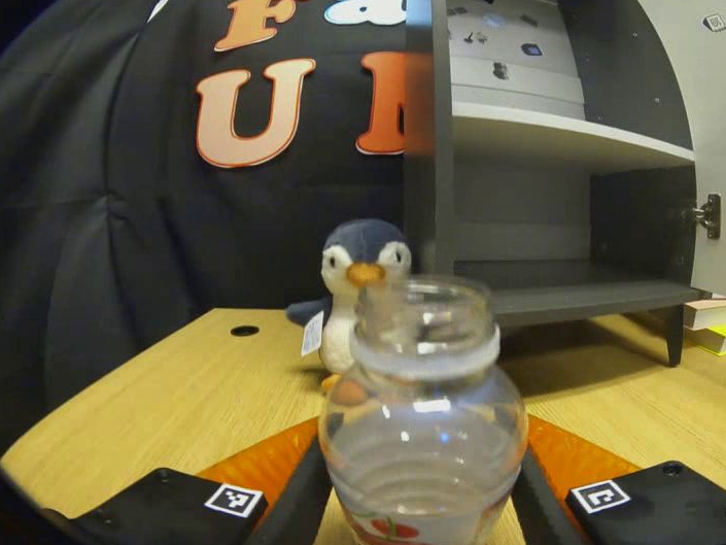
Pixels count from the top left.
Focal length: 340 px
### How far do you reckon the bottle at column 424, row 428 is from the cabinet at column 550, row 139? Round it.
Close to 0.35 metres.

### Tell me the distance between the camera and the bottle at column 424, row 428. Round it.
0.08 metres, roughly.

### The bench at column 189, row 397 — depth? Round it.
About 0.36 metres.

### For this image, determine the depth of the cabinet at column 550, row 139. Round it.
Roughly 0.28 metres.

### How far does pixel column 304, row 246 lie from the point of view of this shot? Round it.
Close to 0.72 metres.

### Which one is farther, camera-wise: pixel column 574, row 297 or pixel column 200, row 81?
Pixel column 200, row 81 is the more distant one.

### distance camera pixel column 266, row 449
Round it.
0.11 metres or so.

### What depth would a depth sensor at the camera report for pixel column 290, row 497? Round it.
I'd estimate 0.08 metres.

